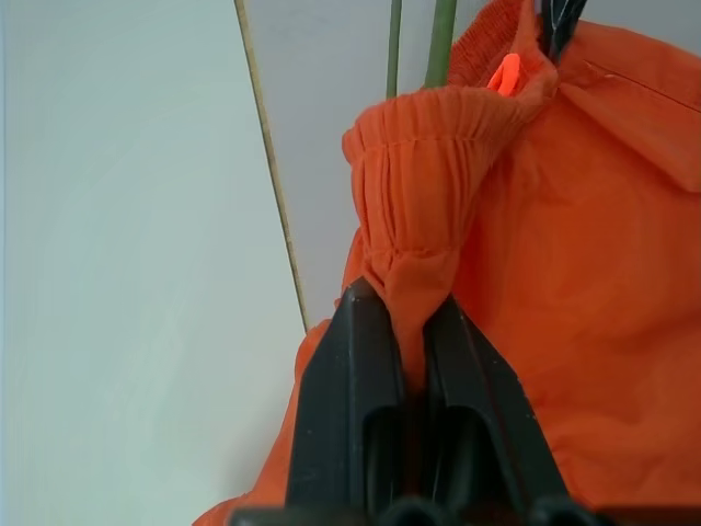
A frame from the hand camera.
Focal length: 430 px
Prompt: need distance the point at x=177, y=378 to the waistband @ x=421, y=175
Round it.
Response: 33 centimeters

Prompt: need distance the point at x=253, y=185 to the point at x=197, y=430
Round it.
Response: 20 centimeters

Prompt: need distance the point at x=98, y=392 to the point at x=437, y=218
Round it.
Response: 41 centimeters

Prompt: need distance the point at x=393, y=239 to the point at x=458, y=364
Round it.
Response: 2 centimeters

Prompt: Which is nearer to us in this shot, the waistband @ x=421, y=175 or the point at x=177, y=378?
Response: the waistband @ x=421, y=175

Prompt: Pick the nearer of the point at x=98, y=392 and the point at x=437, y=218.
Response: the point at x=437, y=218

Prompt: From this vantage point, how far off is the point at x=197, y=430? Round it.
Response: 33 centimeters

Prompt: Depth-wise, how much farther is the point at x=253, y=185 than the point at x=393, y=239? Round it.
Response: 28 centimeters

